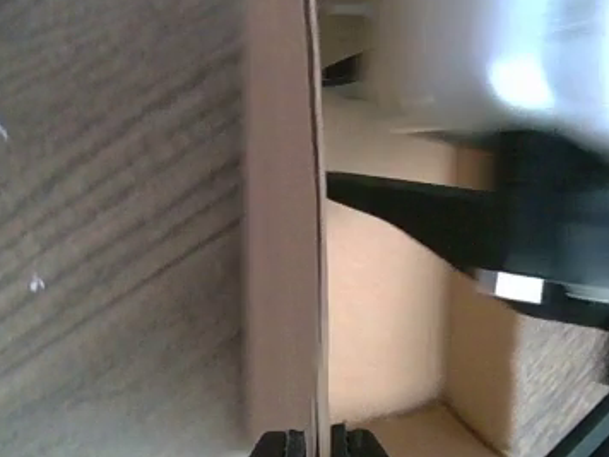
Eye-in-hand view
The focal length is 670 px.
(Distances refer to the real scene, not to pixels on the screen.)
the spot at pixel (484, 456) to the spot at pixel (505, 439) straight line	1 cm
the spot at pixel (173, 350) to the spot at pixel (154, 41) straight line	13 cm
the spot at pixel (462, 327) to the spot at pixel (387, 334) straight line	3 cm
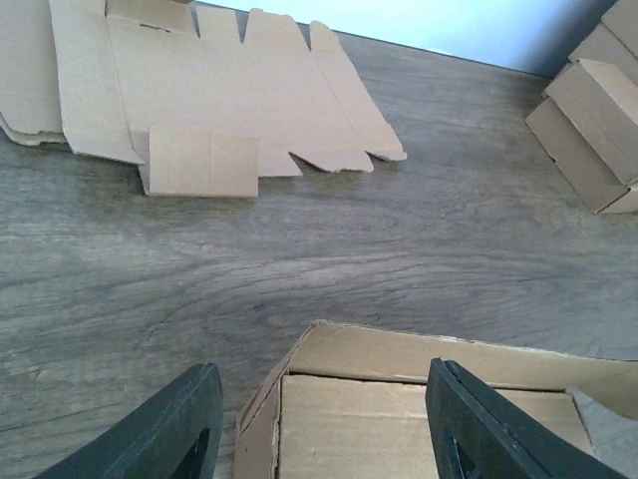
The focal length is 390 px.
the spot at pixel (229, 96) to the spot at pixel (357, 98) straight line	16 cm
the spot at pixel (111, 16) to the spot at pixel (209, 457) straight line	44 cm
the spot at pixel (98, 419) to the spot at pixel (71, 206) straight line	15 cm
